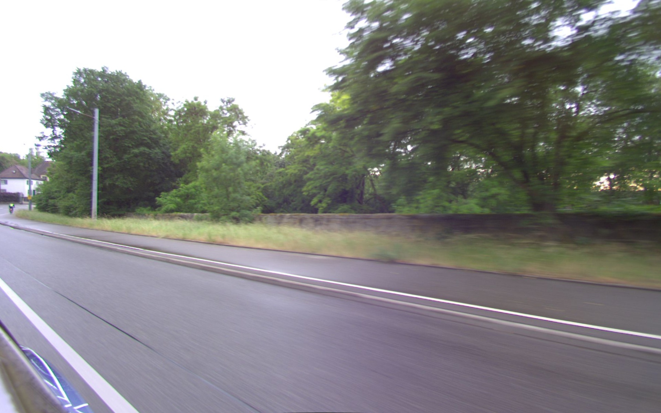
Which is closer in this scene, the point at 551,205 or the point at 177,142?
the point at 551,205

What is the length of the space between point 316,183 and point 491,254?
20094 mm

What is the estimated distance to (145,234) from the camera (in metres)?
18.5

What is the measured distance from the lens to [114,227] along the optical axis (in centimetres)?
2176

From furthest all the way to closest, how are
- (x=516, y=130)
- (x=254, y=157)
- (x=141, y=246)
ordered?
(x=254, y=157) → (x=141, y=246) → (x=516, y=130)

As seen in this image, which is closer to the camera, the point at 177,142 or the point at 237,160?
the point at 237,160

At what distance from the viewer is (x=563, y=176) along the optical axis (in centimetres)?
919

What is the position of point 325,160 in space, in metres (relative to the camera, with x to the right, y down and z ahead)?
(0.02, -3.24, 25.64)

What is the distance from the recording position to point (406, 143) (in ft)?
31.5

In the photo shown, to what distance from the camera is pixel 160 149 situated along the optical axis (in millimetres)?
36453

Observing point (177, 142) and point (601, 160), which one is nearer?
point (601, 160)

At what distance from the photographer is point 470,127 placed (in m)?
9.95

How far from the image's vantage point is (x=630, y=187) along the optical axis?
9177 millimetres

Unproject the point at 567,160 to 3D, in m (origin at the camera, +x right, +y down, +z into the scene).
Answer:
(6.53, -1.17, 9.27)

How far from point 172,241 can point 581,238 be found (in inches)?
613

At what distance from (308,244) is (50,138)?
34551 millimetres

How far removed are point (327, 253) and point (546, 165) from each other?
22.8 feet

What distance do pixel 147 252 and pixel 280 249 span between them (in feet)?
15.5

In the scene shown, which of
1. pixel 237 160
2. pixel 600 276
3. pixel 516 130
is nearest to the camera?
pixel 600 276

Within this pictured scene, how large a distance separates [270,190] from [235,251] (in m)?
29.5

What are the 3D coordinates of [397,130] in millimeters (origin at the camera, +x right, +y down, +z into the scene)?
(2119, -2120, 10057)

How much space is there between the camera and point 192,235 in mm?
15615

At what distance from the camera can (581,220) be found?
10104mm
